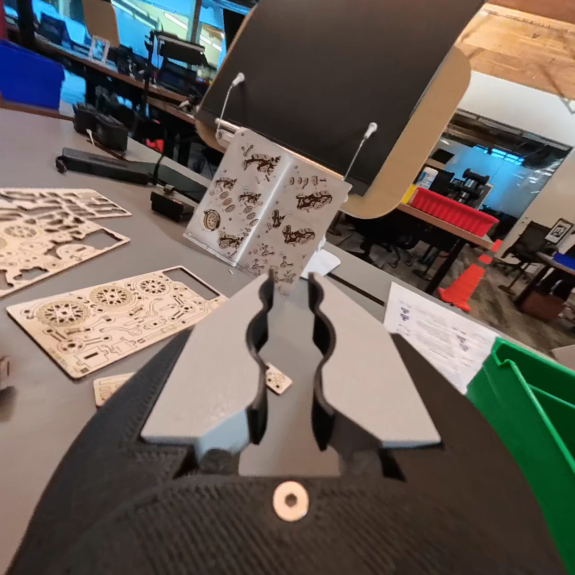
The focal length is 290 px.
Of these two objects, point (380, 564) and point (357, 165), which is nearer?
point (380, 564)

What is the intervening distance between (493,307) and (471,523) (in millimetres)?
3999

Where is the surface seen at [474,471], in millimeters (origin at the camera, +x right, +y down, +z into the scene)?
(37, 37, 56)

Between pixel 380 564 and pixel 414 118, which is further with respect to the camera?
pixel 414 118

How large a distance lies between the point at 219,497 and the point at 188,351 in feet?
0.145

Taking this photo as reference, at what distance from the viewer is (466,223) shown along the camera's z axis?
1515 mm

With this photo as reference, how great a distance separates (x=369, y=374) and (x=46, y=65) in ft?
3.424

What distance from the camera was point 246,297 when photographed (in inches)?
4.37

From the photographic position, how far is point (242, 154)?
390 mm

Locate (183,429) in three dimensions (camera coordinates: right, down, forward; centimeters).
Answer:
(-2.3, 3.2, 6.4)

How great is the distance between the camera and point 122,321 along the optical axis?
25.1 centimetres

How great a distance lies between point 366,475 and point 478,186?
100.30 inches

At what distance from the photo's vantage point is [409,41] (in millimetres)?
385

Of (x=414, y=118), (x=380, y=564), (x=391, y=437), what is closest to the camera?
(x=380, y=564)

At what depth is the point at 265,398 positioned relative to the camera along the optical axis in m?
0.079

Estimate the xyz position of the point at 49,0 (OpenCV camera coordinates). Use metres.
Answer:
(-3.790, -4.552, 4.911)

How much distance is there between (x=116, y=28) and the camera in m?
2.165

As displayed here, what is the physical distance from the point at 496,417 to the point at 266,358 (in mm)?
183

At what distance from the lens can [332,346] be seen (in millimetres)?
91

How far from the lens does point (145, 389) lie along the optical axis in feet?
0.242

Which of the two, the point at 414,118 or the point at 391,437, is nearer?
the point at 391,437

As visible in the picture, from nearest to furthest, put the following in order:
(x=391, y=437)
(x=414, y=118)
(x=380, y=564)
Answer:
(x=380, y=564) → (x=391, y=437) → (x=414, y=118)

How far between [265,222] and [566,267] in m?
4.272
